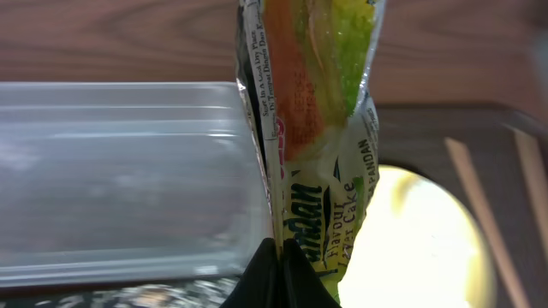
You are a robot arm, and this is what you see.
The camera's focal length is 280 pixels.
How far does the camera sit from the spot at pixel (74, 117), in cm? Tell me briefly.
From where the picture was taken, the spot at pixel (74, 117) is about 29.0 centimetres away.
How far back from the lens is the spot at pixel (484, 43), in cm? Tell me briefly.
The spot at pixel (484, 43) is at a depth of 34.7 centimetres.
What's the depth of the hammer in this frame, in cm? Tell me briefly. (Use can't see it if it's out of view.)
can't see it
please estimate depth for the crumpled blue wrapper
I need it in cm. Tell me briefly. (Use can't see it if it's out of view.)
can't see it
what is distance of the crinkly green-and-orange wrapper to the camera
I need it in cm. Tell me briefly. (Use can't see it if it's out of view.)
The crinkly green-and-orange wrapper lies at roughly 8.7 centimetres from the camera.
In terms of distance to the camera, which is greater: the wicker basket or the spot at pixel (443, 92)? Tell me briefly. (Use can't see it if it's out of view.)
can't see it
